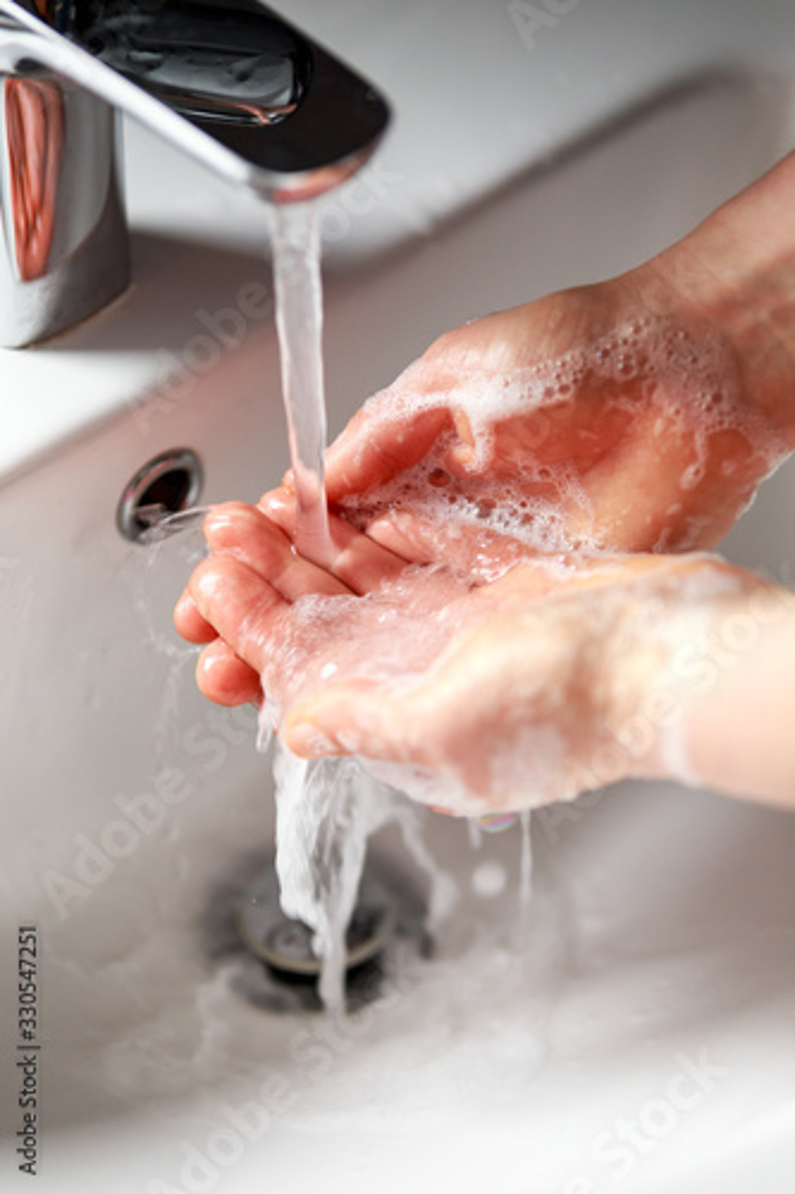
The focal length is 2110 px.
Q: What is the distance between the metal drain cover at [299, 937] and the spot at pixel [199, 605], measured point to point (inches)?
A: roughly 6.1 inches
Q: Less than 50 inches between the lens and the metal drain cover? Reply YES or NO.
A: YES
Q: How far back from the lens is the spot at pixel [390, 846] (inches)?
A: roughly 34.6 inches
Q: please estimate depth for the spot at pixel [199, 605]
Give it in inches.
A: roughly 30.3 inches
Q: Along the viewing direction, how far away is the spot at pixel [120, 3] (inches)?
A: roughly 26.4 inches
